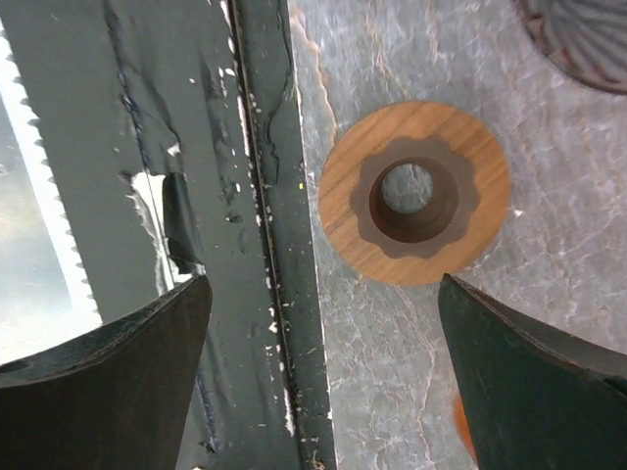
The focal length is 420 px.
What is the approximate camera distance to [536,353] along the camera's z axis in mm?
80

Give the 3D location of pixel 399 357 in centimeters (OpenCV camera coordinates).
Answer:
(5.9, 8.4, 28.6)

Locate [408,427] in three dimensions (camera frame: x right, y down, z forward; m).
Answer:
(0.070, 0.142, 0.308)

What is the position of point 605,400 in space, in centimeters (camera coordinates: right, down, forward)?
(4.3, 2.4, 5.9)

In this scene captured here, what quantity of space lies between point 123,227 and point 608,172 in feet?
0.933

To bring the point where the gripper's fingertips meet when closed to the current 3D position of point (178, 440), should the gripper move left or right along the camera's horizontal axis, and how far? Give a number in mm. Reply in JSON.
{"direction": "left", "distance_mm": 42}

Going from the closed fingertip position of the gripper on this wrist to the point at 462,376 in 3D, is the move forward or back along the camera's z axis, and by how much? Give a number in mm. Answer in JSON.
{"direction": "back", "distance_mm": 26}

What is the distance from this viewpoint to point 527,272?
0.851ft

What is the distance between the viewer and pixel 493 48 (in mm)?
215

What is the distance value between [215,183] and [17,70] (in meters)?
0.115

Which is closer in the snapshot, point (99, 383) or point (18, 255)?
point (99, 383)

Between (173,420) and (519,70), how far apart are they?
0.740 ft

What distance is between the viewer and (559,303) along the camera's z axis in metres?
0.267

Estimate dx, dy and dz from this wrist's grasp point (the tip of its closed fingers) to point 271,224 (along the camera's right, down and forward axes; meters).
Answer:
(-0.029, -0.024, 0.111)

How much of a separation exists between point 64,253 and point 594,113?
31.9 centimetres

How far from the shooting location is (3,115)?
0.768 feet

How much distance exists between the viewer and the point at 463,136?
20.5cm

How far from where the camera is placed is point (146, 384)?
9.9 cm

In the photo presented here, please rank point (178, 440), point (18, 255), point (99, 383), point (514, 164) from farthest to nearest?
1. point (18, 255)
2. point (514, 164)
3. point (178, 440)
4. point (99, 383)

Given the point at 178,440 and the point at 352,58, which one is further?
the point at 352,58

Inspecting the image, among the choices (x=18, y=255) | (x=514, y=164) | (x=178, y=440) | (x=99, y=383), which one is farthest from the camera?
(x=18, y=255)

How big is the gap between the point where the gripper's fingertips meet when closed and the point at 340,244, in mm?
81

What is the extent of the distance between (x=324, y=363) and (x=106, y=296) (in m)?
0.151

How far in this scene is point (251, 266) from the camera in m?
0.264

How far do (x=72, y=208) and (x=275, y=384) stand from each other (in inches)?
6.80

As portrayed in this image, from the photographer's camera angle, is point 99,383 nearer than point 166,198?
Yes

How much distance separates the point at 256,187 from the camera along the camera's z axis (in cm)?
24.8
